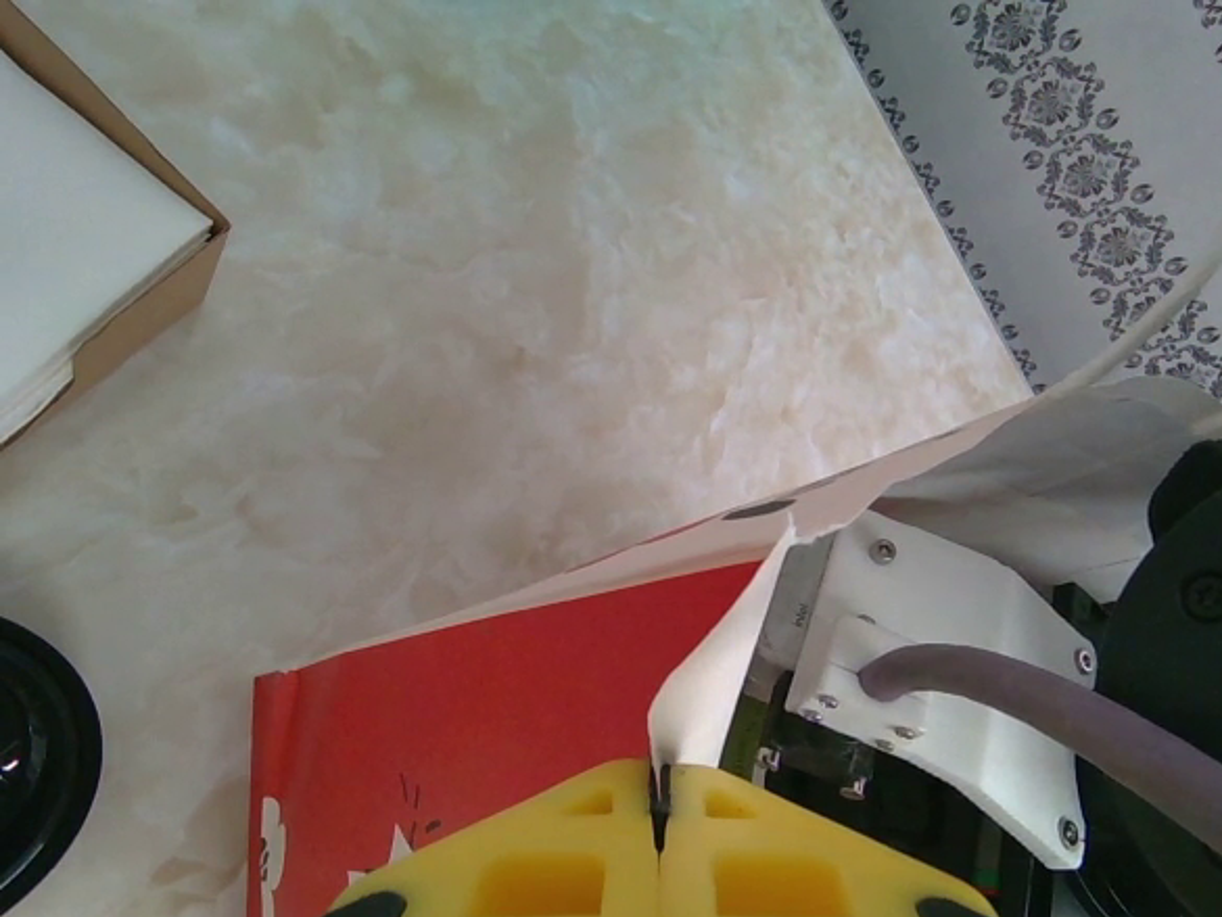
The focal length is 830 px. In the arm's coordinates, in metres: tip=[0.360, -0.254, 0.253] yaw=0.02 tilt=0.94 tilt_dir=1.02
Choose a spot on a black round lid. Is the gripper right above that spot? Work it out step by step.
Black round lid: pixel (32, 753)
Spot straight below the gripper: (268, 772)
Gap right in the image ≈ -0.060 m
Gap up in the image ≈ 0.005 m
Image right, in the arm's axes = (cos(yaw), sin(yaw)) = (cos(0.02), sin(0.02)) = (1.000, 0.020)
Image up, in the arm's axes = (-sin(yaw), cos(yaw)) = (-0.020, 1.000)
Move = gap right × image right + gap up × image up = -0.060 × (1.000, 0.020) + 0.005 × (-0.020, 1.000) = (-0.060, 0.004) m
Target = tip + move = (0.360, -0.254) + (-0.060, 0.004) = (0.300, -0.250) m
Length of the move = √((-0.060)² + 0.004²) = 0.060 m
Lined up (within 0.02 m)? 0.060 ≥ 0.02, so no
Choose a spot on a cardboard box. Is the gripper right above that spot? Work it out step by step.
Cardboard box: pixel (86, 251)
Spot straight below the gripper: (268, 772)
Gap right in the image ≈ -0.073 m
Gap up in the image ≈ 0.145 m
Image right, in the arm's axes = (cos(yaw), sin(yaw)) = (cos(0.02), sin(0.02)) = (1.000, 0.020)
Image up, in the arm's axes = (-sin(yaw), cos(yaw)) = (-0.020, 1.000)
Move = gap right × image right + gap up × image up = -0.073 × (1.000, 0.020) + 0.145 × (-0.020, 1.000) = (-0.076, 0.144) m
Target = tip + move = (0.360, -0.254) + (-0.076, 0.144) = (0.284, -0.110) m
Length of the move = √((-0.076)² + 0.144²) = 0.163 m
Lined up (within 0.02 m)? 0.163 ≥ 0.02, so no
